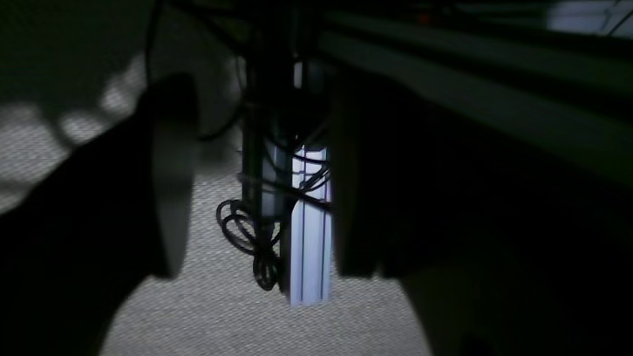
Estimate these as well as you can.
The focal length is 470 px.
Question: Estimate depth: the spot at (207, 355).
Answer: About 66.0 cm

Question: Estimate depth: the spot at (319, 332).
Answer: About 69.4 cm

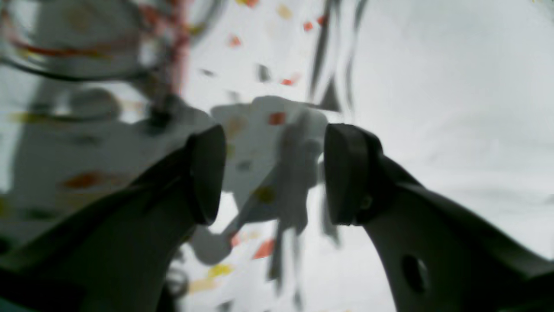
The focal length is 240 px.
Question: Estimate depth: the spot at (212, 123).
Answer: About 12.7 cm

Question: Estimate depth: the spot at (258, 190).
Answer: About 13.8 cm

